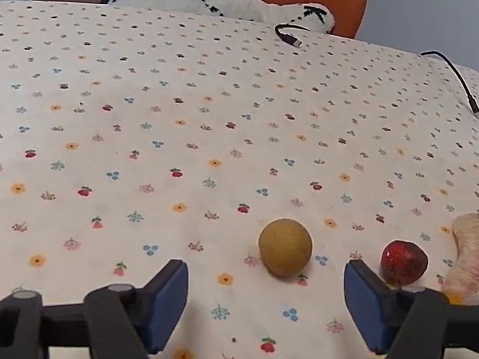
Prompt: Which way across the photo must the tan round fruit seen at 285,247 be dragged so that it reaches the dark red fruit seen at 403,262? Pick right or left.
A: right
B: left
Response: A

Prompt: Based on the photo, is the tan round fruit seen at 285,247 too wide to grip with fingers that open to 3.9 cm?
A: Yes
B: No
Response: B

